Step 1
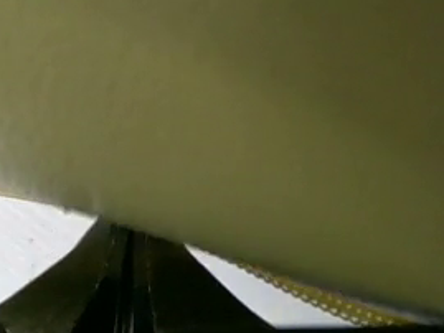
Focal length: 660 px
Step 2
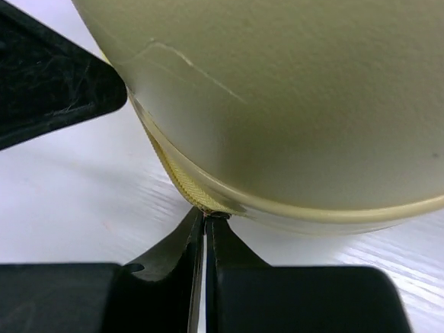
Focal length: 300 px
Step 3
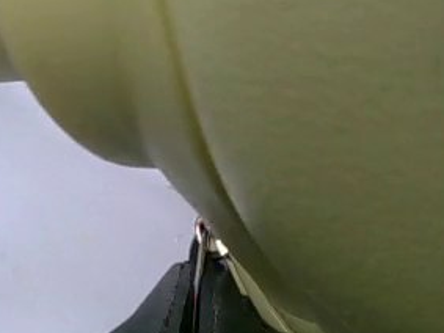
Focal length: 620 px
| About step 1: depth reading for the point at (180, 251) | 107 millimeters |
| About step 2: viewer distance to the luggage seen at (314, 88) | 68 millimeters |
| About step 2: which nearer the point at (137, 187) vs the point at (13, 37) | the point at (13, 37) |
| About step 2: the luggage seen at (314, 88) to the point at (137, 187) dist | 211 millimeters |
